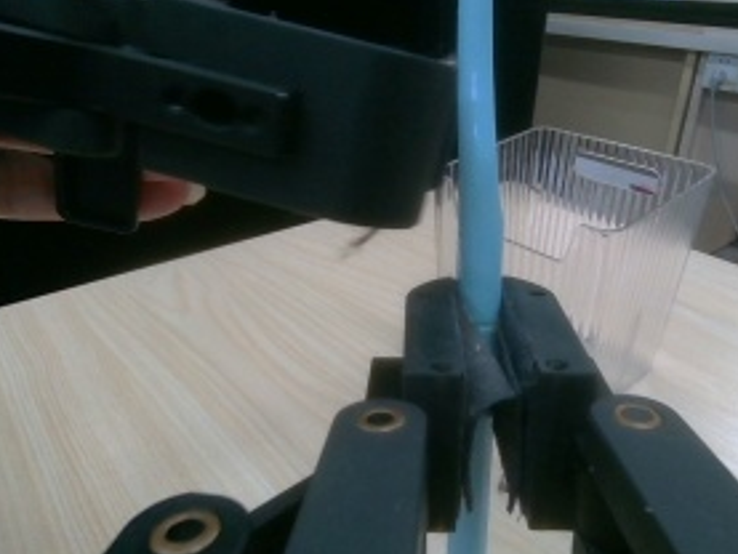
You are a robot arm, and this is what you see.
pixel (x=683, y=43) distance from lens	4.4 feet
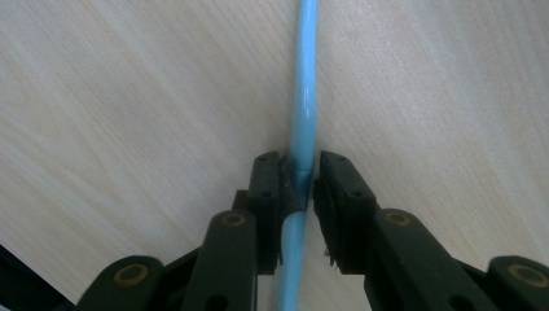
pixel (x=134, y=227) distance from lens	0.4 feet
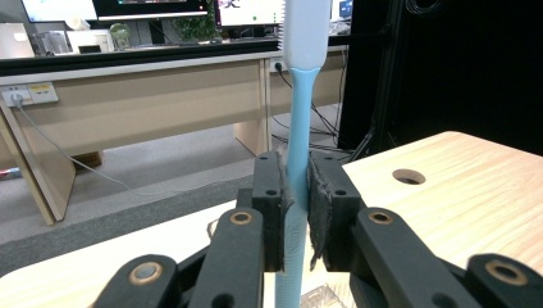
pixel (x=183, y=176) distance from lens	5.6 feet
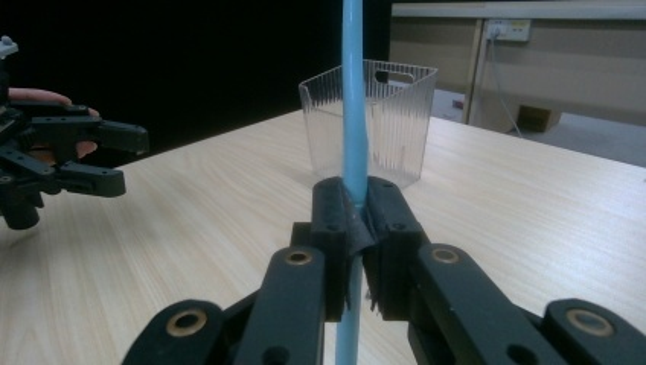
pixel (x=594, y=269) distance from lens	0.8 feet
